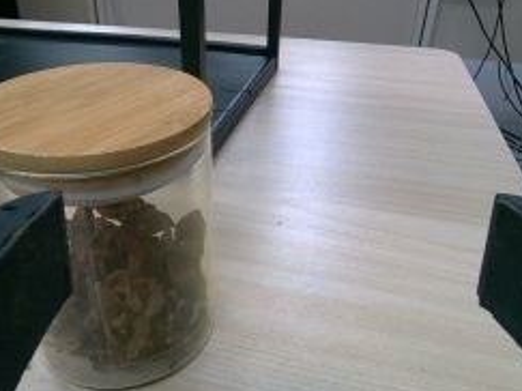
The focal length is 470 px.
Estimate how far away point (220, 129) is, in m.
0.289
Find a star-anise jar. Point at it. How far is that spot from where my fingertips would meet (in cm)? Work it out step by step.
Where the fingertips would meet: at (266, 215), depth: about 11.2 cm
Star-anise jar: at (91, 129), depth: about 11.4 cm
Ahead = object depth - fingertip depth = 11.4 - 11.2 = 0.2 cm
Right of the fingertips: about -4.2 cm
Down from the fingertips: about -2.1 cm
Straight-line distance = sqrt(ahead^2 + right^2 + down^2) = sqrt(0.2^2 + (-4.2)^2 + (-2.1)^2) = 4.7 cm
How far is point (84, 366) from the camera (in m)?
0.141
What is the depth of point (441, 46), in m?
1.536
